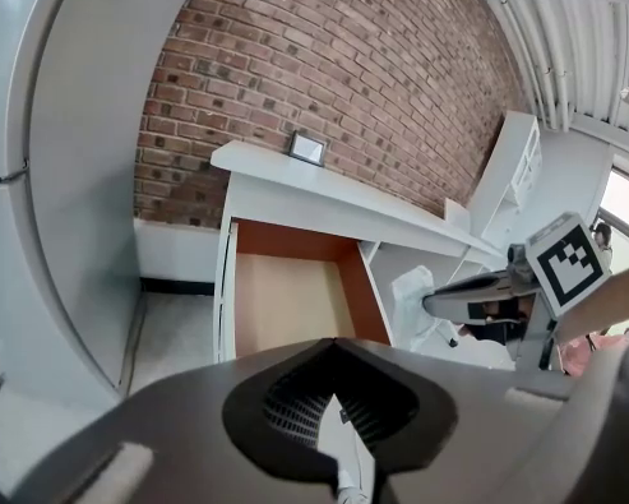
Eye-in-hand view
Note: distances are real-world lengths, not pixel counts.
Work out how far pixel 288,262 is from pixel 473,98. -> approximately 1677mm
Which has the larger depth value, pixel 355,320 or pixel 488,299? -> pixel 355,320
Estimate how far from the lens pixel 399,264 is. -> approximately 971mm
Which is farther out, pixel 288,262 or pixel 410,216? -> pixel 288,262
From the camera, how far is pixel 274,170? -> approximately 221mm
